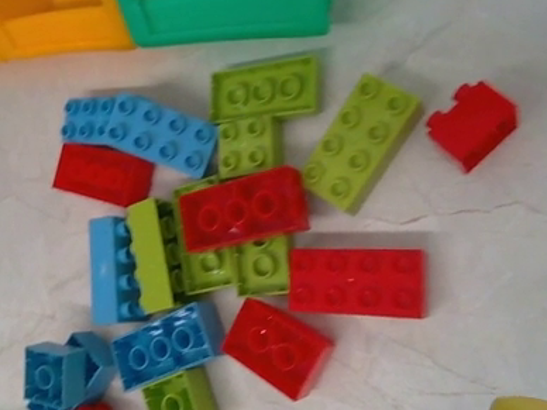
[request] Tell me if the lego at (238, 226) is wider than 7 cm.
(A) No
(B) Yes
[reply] A
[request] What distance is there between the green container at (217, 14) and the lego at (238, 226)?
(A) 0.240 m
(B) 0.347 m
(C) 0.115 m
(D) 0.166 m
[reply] C
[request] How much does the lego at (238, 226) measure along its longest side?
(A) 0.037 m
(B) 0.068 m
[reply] B
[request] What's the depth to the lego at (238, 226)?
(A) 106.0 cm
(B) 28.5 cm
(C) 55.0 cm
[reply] B
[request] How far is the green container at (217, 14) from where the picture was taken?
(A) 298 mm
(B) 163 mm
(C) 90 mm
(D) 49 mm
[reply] A
